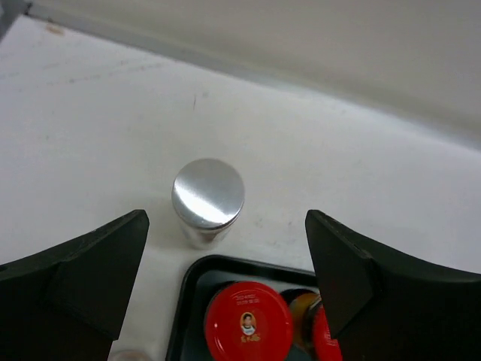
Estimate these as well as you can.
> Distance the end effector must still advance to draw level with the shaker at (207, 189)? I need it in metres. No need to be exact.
Around 0.06 m.
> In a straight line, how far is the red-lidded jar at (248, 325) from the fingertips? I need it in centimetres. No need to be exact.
Around 11 cm.
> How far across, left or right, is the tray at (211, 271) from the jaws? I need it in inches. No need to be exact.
Left: 1 in.
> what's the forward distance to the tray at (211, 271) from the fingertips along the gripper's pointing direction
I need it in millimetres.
Around 63 mm.
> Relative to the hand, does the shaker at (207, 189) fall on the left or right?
Left.
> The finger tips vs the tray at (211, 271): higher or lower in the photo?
Higher.
